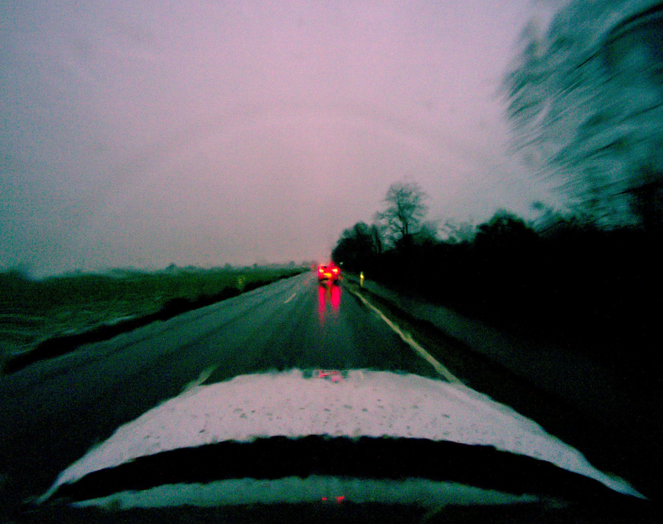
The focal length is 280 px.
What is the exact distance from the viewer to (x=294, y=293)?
15716 millimetres

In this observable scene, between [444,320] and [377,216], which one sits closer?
[444,320]

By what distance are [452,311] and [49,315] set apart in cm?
2269

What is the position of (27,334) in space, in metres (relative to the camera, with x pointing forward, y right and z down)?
(11.45, -12.81, 3.02)

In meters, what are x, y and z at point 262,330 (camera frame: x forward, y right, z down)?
(6.77, -1.68, 1.64)

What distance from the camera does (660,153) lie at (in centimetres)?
568

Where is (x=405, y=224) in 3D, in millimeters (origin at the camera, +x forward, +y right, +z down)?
(38216, 10050, -5028)

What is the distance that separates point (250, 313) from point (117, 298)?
79.3ft

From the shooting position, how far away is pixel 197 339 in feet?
20.5

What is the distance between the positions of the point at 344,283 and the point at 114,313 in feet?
50.7

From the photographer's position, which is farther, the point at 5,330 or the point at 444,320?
the point at 5,330

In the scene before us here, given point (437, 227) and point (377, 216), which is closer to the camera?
point (437, 227)

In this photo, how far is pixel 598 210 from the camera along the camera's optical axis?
20.1 feet

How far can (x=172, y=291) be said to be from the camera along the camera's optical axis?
33.8 meters

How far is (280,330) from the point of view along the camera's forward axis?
6.83 m

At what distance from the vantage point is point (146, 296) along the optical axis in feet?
91.7

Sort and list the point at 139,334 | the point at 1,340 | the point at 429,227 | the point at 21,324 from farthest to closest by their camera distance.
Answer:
the point at 429,227, the point at 21,324, the point at 1,340, the point at 139,334

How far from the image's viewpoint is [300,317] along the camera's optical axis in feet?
27.2

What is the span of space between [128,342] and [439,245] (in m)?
43.3

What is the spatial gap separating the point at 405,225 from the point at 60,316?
36.4 metres

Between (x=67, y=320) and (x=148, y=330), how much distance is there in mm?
11441

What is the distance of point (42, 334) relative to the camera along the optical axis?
11.2 meters

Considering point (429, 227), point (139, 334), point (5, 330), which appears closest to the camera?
point (139, 334)
